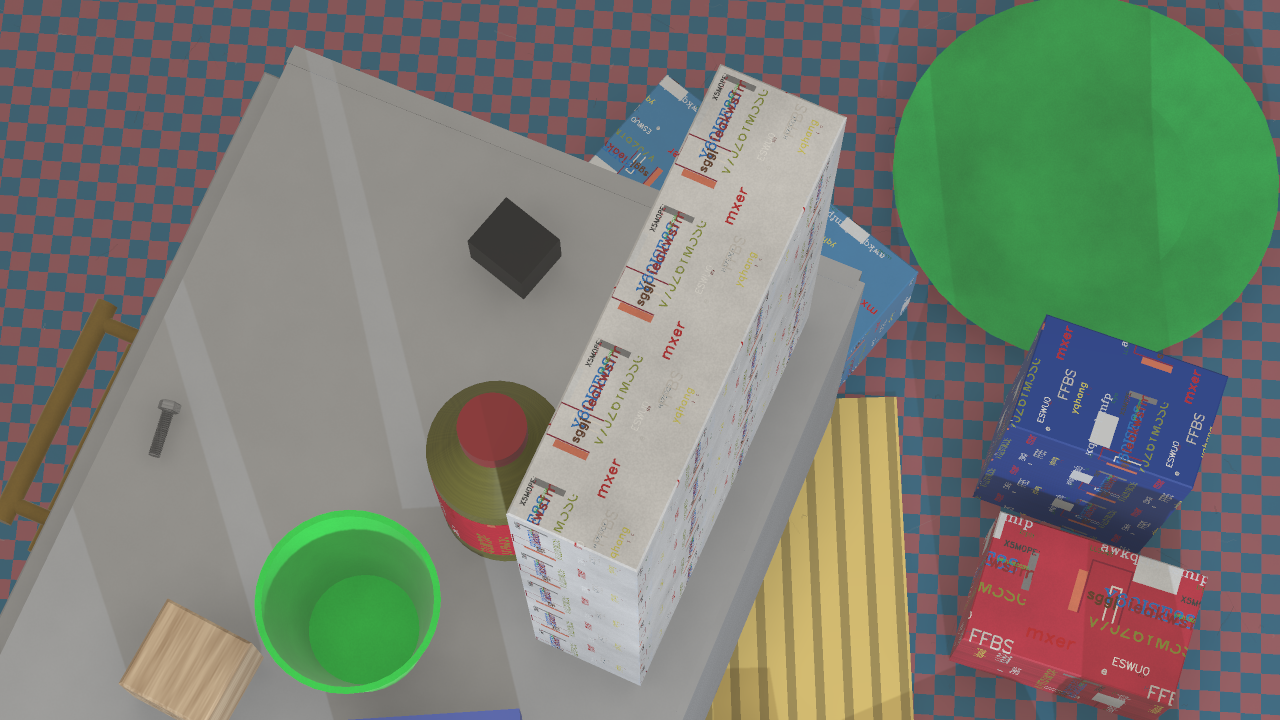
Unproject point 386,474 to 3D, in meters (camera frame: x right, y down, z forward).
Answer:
(-0.120, 0.054, 1.326)

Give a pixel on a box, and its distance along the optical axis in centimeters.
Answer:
[676, 375], 105.1 centimeters

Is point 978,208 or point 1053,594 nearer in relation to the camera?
point 1053,594

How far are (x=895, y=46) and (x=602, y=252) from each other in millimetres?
375

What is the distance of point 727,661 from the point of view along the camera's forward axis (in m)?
1.538

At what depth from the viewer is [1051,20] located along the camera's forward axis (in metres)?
1.650

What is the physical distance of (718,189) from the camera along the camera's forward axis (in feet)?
3.513

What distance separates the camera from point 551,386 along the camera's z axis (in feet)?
4.388

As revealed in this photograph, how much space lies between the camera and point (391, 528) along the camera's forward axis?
4.078 feet

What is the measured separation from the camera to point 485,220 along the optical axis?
4.370 ft

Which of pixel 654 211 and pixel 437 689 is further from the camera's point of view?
pixel 437 689

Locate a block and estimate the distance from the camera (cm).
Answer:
(514, 248), 132.8 cm

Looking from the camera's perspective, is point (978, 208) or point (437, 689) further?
point (978, 208)

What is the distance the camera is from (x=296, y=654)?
4.144 ft

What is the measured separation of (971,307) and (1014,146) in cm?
10.7

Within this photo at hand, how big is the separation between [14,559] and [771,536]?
0.442 meters

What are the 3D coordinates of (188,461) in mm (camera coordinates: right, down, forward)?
(-214, 48, 1329)

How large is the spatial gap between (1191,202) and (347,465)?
569 mm

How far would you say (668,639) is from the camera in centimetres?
130.5
